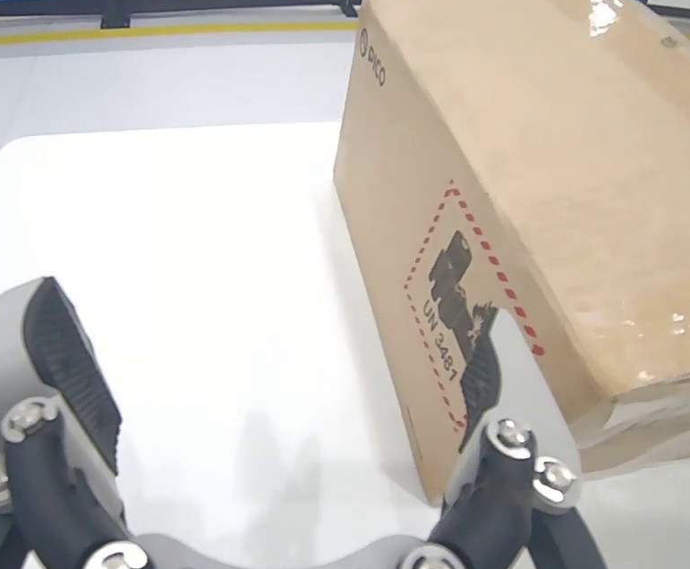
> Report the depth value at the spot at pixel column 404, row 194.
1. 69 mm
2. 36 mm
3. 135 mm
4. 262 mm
4
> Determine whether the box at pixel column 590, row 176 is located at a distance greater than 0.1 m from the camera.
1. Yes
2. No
1
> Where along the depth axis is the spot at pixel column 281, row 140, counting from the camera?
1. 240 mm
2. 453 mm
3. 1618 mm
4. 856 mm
2
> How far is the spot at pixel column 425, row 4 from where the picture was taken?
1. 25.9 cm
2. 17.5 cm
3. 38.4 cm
1
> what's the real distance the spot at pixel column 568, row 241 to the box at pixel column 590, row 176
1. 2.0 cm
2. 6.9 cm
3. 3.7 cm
3
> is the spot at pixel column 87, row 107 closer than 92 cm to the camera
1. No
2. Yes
1
